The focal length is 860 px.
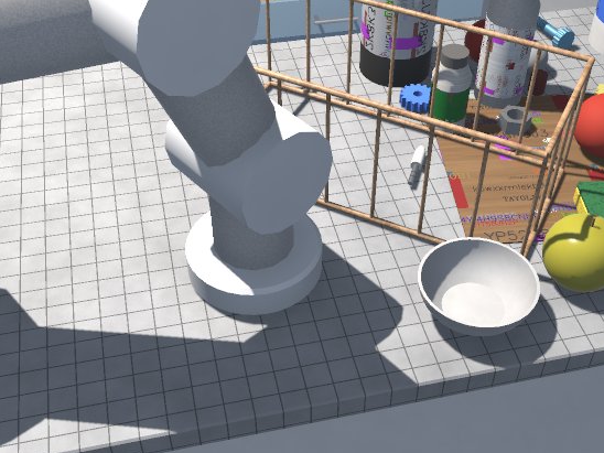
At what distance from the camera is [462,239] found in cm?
80.0

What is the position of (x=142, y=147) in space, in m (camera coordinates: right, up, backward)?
(-0.176, 0.088, -0.963)

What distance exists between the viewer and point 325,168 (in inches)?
28.66

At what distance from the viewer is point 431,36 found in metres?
1.02

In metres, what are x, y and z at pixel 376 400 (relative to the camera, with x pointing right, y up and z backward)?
(0.064, -0.149, -0.732)

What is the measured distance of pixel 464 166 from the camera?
0.93 metres

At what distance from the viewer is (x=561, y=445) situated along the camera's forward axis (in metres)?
1.65

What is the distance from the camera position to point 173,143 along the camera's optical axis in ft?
2.38

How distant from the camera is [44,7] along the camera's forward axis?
1.828 ft

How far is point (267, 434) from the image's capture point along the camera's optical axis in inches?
65.97

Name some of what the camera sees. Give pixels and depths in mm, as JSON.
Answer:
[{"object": "bowl", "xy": [477, 286], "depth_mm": 805}, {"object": "plug", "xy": [417, 163], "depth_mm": 923}, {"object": "nut", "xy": [513, 119], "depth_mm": 967}]
